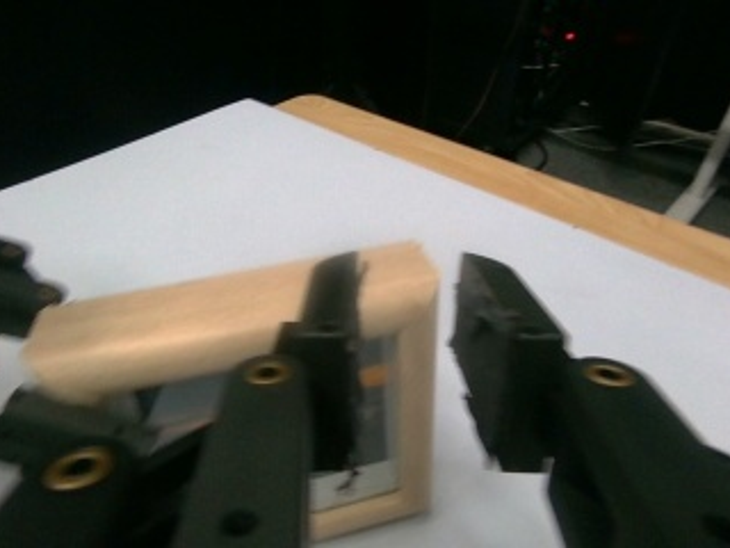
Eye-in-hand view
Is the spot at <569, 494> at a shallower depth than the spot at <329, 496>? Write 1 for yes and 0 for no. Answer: 1
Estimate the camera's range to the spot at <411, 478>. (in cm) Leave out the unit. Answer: 19.5
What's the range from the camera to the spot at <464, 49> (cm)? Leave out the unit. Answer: 141.1
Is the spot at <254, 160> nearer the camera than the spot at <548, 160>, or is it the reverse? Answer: spot at <254, 160>
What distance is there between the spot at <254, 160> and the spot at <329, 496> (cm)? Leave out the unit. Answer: 34.5
